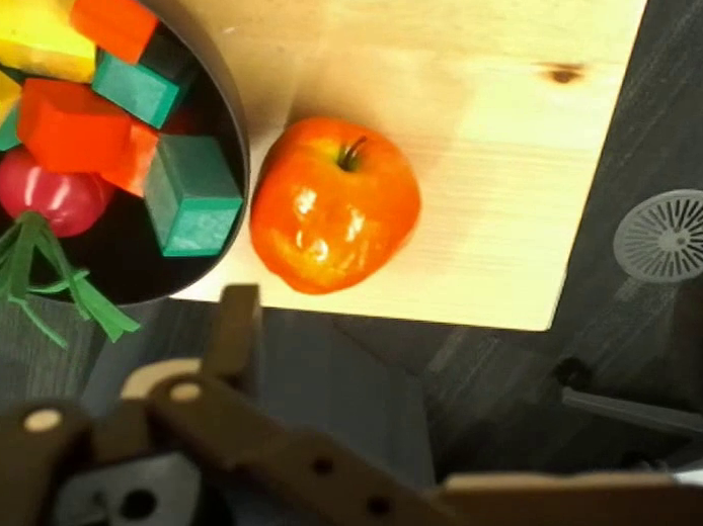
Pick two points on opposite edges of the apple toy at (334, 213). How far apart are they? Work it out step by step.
Real size ≈ 8.8 cm
Opposite edges: (307, 294), (363, 127)
Size in pixels = √((363 - 307)² + (294 - 127)²) = 176 px
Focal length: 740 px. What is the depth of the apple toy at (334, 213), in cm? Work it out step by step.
Distance = focal length × real size / size in pixels = 740 × 8.8 / 176 = 37.0 cm
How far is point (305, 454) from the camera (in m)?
0.091
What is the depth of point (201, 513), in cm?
11.7
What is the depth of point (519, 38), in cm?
35.6
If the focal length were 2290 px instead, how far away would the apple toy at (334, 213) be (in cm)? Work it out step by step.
Distance = focal length × real size / size in pixels = 2290 × 8.8 / 176 = 114.5 cm
